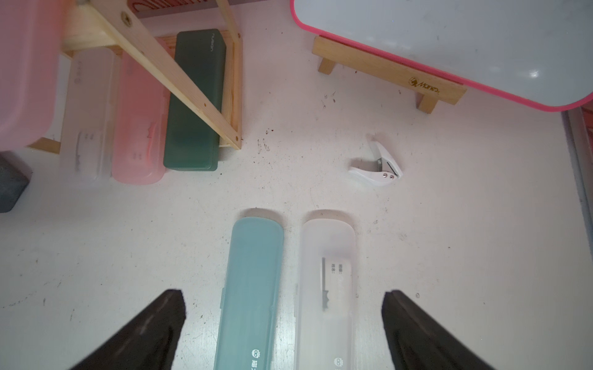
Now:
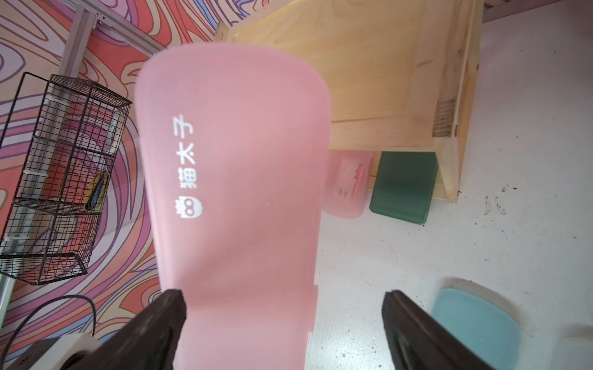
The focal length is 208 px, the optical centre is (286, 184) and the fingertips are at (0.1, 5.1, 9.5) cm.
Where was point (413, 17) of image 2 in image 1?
out of view
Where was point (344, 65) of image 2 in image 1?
out of view
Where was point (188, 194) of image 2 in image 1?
out of view
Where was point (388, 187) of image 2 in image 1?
[178, 140]
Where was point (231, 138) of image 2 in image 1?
out of view
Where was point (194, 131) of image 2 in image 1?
out of view
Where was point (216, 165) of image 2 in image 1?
out of view
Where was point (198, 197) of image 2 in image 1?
out of view
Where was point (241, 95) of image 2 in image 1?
out of view
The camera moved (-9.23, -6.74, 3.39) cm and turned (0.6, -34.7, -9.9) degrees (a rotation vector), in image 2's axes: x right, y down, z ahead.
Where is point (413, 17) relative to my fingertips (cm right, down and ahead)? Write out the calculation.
Same point in image 1: out of view, so can't triangulate
Estimated depth ≈ 13.1 cm
Right of the camera ≈ 8.0 cm
Down from the camera ≈ -9.9 cm
Offset = (right, down, depth) − fingertips = (8.0, -9.9, 13.1) − (0.1, 5.1, 9.5) = (7.9, -15.0, 3.6) cm
Is that point where the fingertips would close? no
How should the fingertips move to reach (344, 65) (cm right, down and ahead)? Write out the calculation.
Same point in image 1: out of view, so can't triangulate
Estimated depth ≈ 16.3 cm
Right of the camera ≈ 4.6 cm
Down from the camera ≈ -8.7 cm
Offset = (right, down, depth) − fingertips = (4.6, -8.7, 16.3) − (0.1, 5.1, 9.5) = (4.5, -13.8, 6.8) cm
Is that point where the fingertips would close? no
